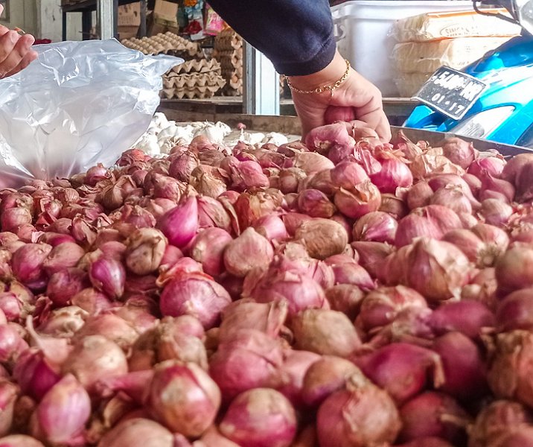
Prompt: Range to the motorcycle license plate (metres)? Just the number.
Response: 2.46

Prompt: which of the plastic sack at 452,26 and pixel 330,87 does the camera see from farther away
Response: plastic sack at 452,26

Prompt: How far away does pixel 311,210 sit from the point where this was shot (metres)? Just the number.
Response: 1.56

